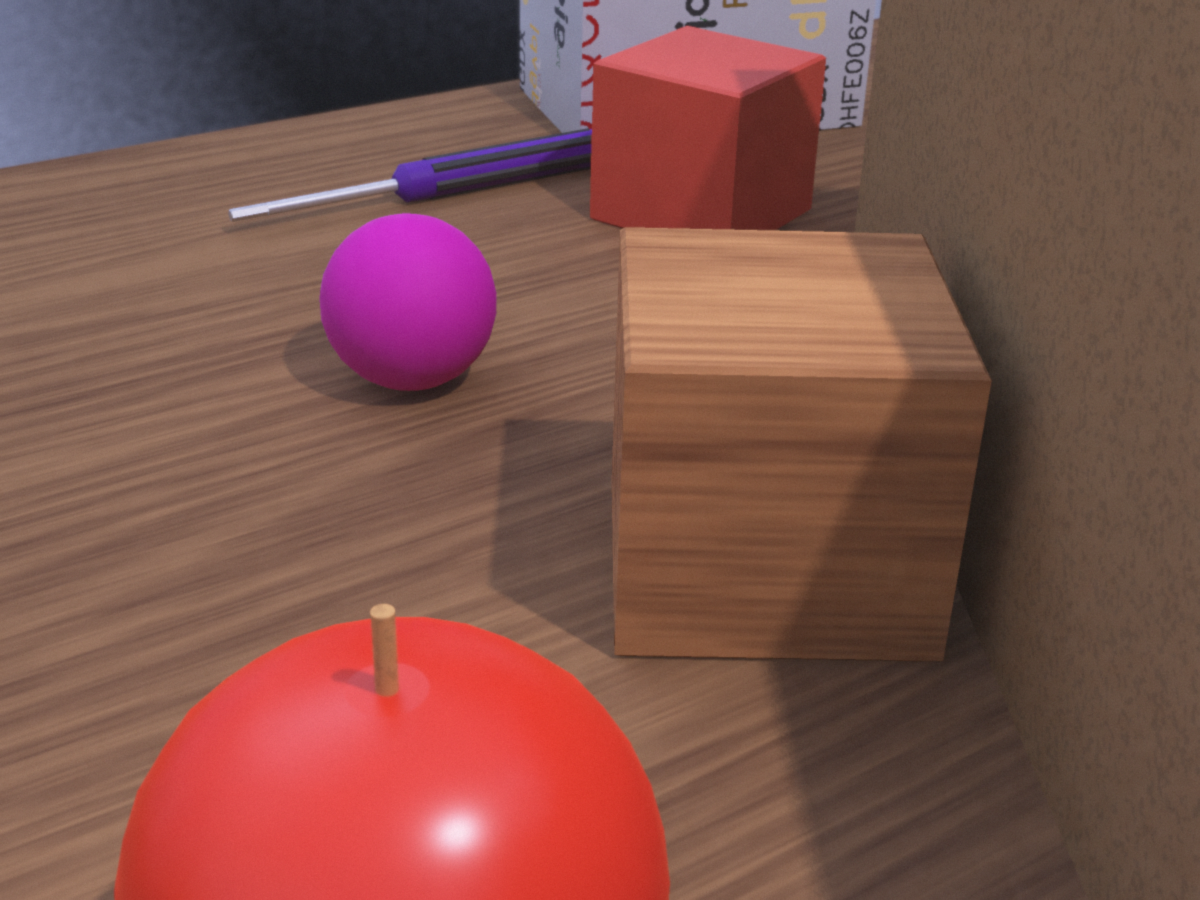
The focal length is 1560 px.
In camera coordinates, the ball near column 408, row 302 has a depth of 31.6 centimeters.
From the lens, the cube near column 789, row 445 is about 24.0 centimeters away.
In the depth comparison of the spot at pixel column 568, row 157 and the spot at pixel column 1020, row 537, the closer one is the spot at pixel column 1020, row 537.
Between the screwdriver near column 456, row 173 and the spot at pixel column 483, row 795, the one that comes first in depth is the spot at pixel column 483, row 795.
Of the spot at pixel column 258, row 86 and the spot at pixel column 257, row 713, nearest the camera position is the spot at pixel column 257, row 713.
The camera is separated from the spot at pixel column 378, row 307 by 31.6 centimeters.
